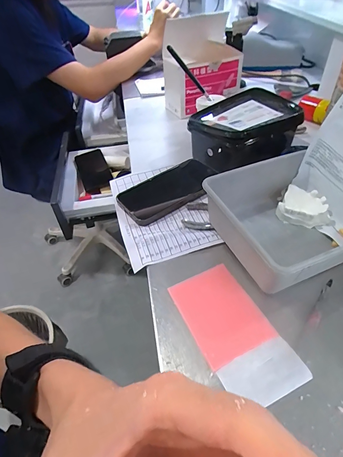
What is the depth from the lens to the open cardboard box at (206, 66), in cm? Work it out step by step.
Edges: (188, 15), (188, 118)
True size across the view: about 22.2 cm
Size in the image = 118 - 15 = 103 px
Focal length: about 300 px
Distance from the camera = focal length * true size / size in the image = 300 * 22.2 / 103 = 64.7 cm
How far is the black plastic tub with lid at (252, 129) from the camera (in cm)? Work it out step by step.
Edges: (191, 144), (303, 111)
True size across the view: about 20.5 cm
Size in the image = sqrt((303 - 191)^2 + (144 - 111)^2) = 117 px
Distance from the camera = focal length * true size / size in the image = 300 * 20.5 / 117 = 52.6 cm
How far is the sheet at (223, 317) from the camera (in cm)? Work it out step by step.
Edges: (199, 274), (245, 353)
True size across the view: about 9.7 cm
Size in the image = sqrt((245 - 199)^2 + (353 - 274)^2) = 91 px
Distance from the camera = focal length * true size / size in the image = 300 * 9.7 / 91 = 32.0 cm
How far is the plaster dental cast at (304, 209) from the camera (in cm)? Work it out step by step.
Edges: (276, 207), (333, 221)
True size across the view: about 7.8 cm
Size in the image = sqrt((333 - 276)^2 + (221 - 207)^2) = 59 px
Distance from the camera = focal length * true size / size in the image = 300 * 7.8 / 59 = 39.7 cm
